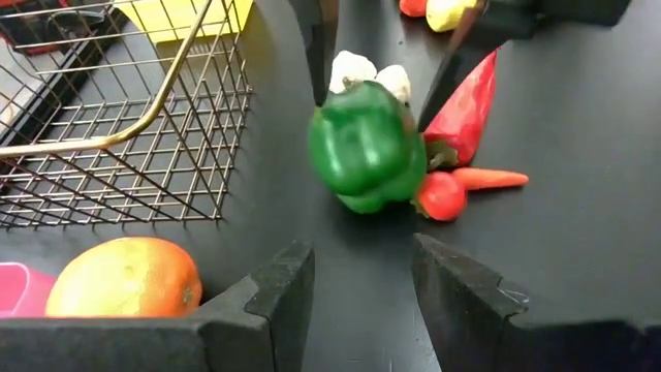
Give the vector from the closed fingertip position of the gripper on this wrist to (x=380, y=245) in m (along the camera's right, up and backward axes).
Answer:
(0.023, -0.020, -0.123)

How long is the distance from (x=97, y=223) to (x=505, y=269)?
31.7 centimetres

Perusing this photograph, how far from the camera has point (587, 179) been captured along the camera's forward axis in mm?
238

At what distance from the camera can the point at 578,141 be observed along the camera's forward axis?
0.845 ft

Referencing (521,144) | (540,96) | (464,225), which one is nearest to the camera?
(464,225)

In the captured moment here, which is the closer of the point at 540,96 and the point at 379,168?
the point at 379,168

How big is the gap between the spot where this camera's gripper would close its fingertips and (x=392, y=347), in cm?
11.6

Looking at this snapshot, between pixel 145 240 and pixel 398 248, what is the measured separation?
160 millimetres

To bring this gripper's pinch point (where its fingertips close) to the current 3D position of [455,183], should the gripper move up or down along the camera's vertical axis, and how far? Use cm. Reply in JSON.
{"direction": "up", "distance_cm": 2.3}

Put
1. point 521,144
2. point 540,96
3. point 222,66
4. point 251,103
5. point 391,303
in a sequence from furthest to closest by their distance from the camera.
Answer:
point 222,66 → point 251,103 → point 540,96 → point 521,144 → point 391,303

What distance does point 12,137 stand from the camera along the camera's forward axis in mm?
337

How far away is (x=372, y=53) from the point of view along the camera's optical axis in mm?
358

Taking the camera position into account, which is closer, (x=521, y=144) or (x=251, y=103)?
(x=521, y=144)

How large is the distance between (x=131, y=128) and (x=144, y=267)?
76 mm

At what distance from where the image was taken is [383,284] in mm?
217

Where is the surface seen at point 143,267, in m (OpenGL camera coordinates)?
(-0.103, -0.042, -0.179)

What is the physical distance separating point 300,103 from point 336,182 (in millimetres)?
151

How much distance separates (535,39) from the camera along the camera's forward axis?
0.332m

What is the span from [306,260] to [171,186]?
0.811ft

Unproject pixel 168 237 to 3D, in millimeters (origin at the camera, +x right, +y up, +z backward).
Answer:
(-130, -38, -262)

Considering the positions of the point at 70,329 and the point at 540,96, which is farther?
the point at 540,96

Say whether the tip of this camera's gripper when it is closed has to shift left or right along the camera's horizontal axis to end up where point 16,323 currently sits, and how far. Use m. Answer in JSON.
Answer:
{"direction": "left", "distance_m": 0.043}

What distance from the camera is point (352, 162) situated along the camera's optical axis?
0.199m

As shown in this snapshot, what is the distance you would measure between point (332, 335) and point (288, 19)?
1.247 feet

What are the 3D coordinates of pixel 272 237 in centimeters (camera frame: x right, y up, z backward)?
(-4.6, -3.6, -24.9)

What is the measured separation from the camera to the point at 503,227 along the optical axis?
22.7cm

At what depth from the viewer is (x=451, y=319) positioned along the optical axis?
0.249 ft
